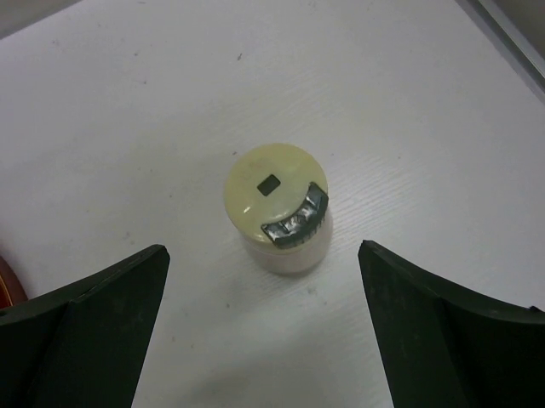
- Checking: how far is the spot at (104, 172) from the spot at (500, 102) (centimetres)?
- Roughly 32.6 cm
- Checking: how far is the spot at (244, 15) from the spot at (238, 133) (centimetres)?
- Roughly 11.7 cm
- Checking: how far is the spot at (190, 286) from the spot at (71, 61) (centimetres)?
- Roughly 23.8 cm
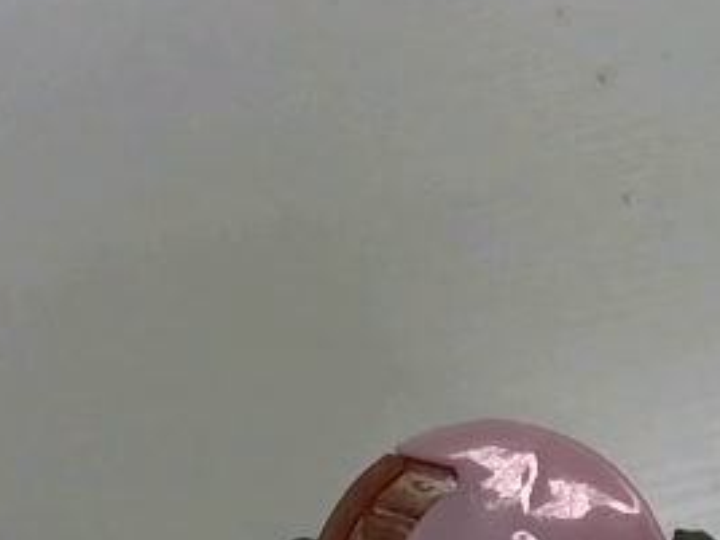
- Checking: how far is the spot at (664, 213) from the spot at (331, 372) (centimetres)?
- Roughly 8.8 cm
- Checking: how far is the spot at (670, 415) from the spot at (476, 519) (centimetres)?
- Roughly 12.6 cm
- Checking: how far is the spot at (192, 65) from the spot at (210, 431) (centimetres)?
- Roughly 9.6 cm
